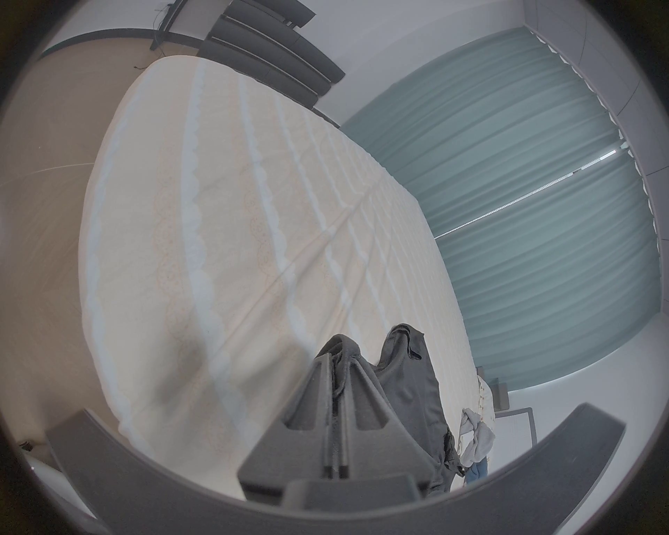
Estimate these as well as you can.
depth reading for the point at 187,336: 8.8 cm
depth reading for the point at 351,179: 36.2 cm
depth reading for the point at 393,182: 77.4 cm
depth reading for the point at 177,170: 10.9 cm
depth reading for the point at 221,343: 10.1 cm
